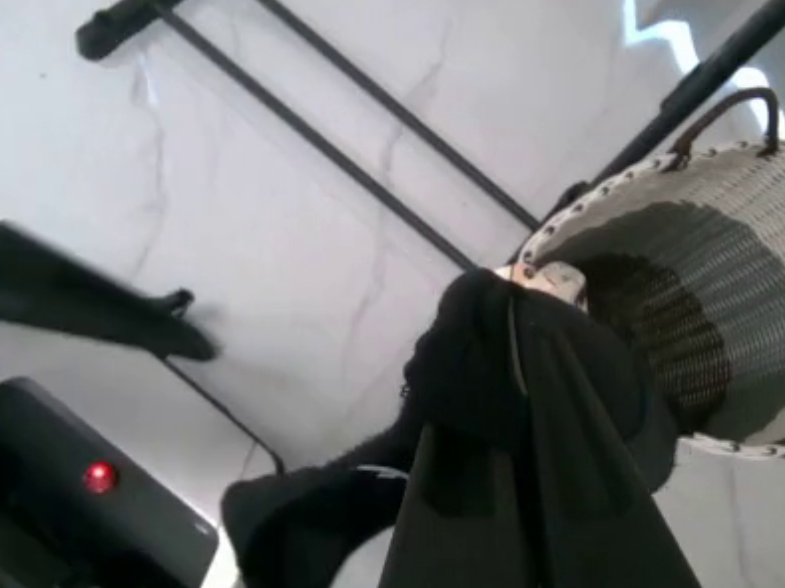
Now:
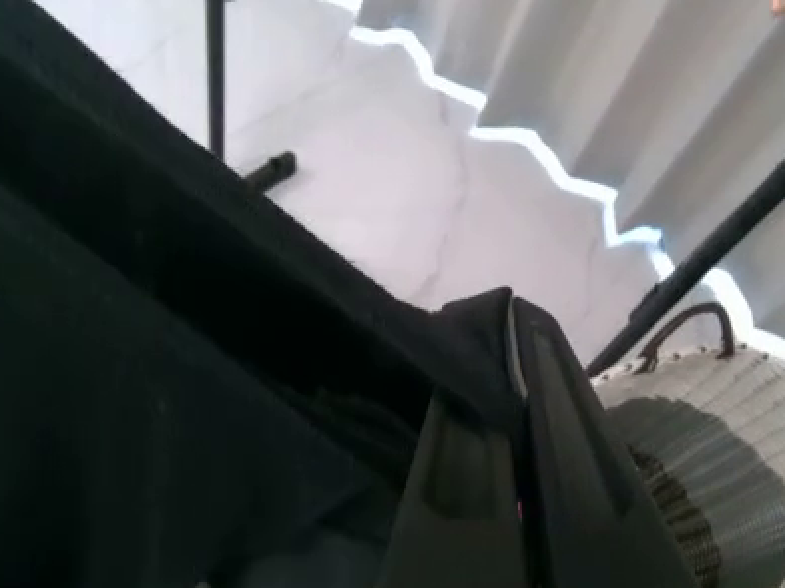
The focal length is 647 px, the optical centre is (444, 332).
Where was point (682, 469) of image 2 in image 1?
[700, 282]
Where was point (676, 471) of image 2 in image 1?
[693, 284]
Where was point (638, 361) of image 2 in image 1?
[668, 158]
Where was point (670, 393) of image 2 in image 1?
[697, 198]
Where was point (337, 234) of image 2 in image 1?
[324, 14]
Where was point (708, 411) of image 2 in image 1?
[737, 219]
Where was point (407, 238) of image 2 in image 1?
[404, 20]
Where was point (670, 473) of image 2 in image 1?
[686, 286]
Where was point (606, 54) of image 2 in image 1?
out of view
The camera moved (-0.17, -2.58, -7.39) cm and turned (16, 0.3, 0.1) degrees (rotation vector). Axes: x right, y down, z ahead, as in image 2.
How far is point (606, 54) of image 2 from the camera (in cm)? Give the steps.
Same point in image 1: out of view, so can't triangulate
Estimated depth ≈ 121.9 cm
